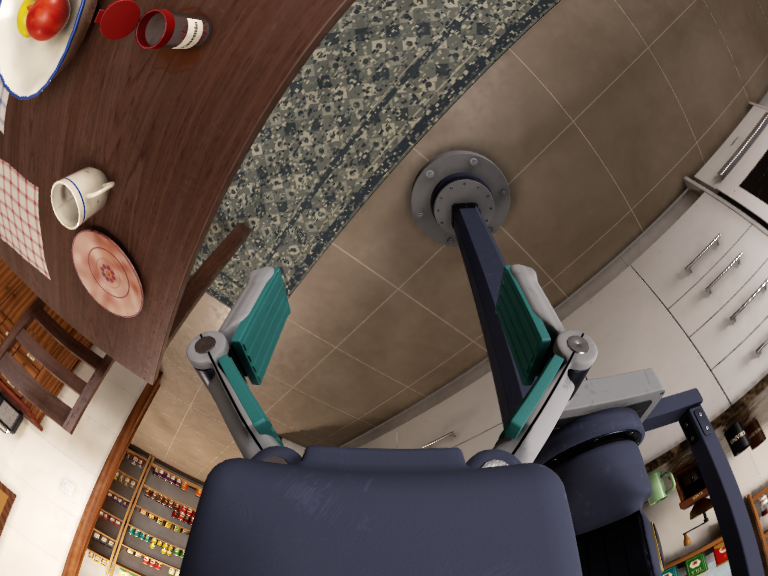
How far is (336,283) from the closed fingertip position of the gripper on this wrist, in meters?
1.277

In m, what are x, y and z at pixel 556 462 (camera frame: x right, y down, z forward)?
(0.166, 0.168, 0.254)

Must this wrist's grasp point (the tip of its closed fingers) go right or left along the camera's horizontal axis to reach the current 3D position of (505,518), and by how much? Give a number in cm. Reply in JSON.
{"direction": "right", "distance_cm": 1.7}

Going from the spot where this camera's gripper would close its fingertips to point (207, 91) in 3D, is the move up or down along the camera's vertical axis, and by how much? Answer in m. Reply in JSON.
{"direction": "up", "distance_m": 0.238}

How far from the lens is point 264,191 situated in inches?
45.45

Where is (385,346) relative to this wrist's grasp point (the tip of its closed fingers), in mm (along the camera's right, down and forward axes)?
(4, 289, 1470)

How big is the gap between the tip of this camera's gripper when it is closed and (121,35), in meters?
0.360

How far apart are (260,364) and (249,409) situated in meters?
0.038

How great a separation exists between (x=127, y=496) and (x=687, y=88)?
6.213m

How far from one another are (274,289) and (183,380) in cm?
239.3

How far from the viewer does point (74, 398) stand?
1.342 m

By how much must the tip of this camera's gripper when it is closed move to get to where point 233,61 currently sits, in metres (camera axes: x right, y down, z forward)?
(-0.176, -0.261, 0.149)

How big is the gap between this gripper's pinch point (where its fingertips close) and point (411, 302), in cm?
130.6

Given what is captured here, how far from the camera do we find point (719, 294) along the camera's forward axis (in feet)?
2.200

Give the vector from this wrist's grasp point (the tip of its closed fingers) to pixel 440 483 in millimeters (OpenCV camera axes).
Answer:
(7, 32, -88)

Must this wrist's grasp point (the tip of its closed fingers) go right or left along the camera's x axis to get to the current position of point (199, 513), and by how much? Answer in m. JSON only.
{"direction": "left", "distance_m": 0.036}

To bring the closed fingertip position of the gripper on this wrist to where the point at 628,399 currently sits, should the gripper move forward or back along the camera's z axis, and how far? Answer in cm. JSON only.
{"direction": "forward", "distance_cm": 9.7}

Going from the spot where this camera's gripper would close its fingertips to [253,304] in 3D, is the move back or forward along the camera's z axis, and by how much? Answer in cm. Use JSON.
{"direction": "back", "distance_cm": 2.4}

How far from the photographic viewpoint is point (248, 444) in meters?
0.074

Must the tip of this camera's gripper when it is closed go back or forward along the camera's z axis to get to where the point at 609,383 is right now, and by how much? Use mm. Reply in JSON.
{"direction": "forward", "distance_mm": 113}
